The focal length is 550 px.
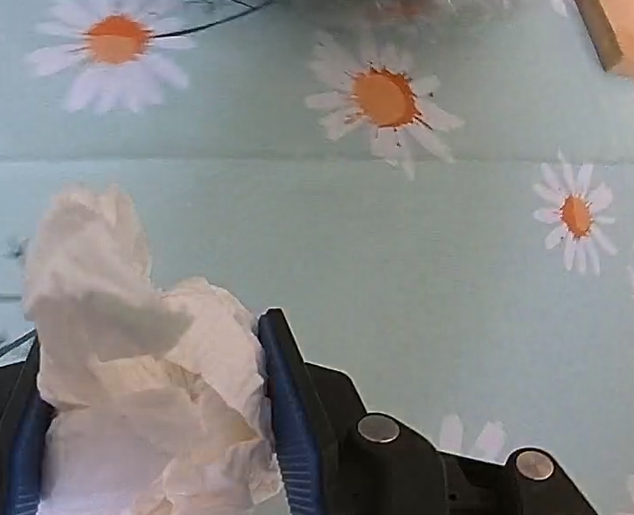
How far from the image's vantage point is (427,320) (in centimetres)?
19.2

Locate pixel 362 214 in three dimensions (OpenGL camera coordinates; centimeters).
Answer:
(1.6, 1.5, -19.2)

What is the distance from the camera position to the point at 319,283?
0.598ft

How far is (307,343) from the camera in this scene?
0.579 feet

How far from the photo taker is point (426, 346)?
19.0 cm

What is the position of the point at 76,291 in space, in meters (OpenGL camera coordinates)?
(-0.032, -0.005, -0.070)

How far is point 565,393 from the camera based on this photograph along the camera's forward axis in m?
0.21

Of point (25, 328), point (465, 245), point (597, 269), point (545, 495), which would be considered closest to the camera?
point (545, 495)

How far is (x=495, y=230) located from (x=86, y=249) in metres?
0.17

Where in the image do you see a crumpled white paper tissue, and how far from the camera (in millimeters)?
(146,411), 74 millimeters

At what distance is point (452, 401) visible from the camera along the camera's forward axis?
189 mm

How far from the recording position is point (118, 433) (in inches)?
2.94

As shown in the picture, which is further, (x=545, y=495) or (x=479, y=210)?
(x=479, y=210)

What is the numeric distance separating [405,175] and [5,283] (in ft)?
0.47

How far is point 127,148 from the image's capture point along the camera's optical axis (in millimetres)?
171

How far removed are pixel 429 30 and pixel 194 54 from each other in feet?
0.35

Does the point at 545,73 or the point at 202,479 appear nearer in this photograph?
the point at 202,479

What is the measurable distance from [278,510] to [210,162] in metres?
0.12
